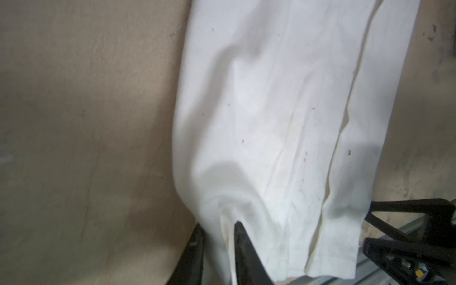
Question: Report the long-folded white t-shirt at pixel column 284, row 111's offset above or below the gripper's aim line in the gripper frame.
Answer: 5.0 centimeters up.

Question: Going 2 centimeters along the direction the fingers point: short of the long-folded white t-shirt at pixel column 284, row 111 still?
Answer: Yes.

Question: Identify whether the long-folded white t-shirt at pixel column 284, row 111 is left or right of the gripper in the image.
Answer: Right.

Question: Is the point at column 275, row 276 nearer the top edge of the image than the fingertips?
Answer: No.

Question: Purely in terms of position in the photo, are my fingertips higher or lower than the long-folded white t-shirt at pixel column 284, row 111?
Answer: Lower.

